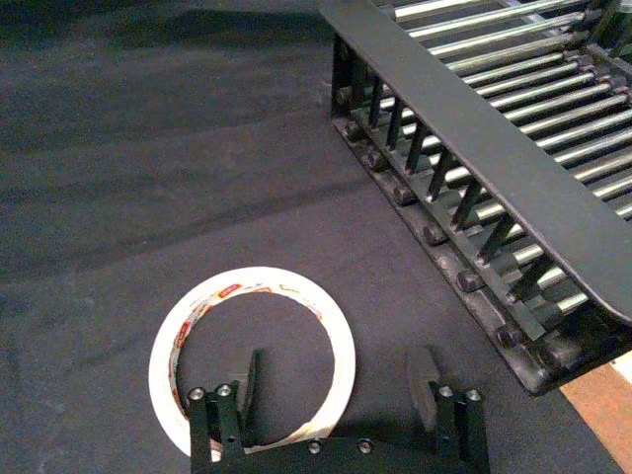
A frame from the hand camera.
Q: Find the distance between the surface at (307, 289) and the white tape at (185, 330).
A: approx. 6.2 cm
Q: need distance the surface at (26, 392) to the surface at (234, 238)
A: approx. 11.9 cm
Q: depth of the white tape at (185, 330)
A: approx. 18.5 cm
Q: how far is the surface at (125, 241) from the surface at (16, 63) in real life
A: approx. 24.5 cm
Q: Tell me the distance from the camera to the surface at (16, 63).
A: approx. 33.5 cm
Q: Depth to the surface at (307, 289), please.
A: approx. 19.3 cm
